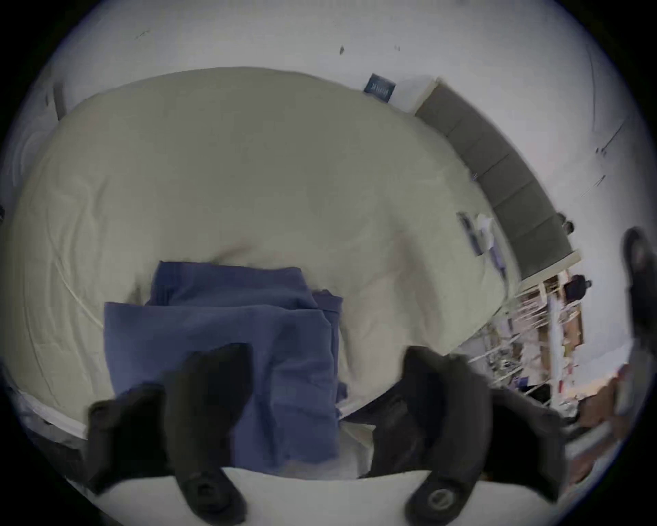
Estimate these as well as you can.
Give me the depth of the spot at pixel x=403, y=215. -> 36.5 cm
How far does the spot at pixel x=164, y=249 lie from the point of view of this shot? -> 16.2 cm
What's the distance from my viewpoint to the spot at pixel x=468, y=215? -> 53.2 cm
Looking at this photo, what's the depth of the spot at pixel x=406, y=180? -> 43.2 cm
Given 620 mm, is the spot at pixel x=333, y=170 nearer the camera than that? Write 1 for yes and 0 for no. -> 1
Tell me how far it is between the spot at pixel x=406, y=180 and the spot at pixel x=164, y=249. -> 49.9 cm
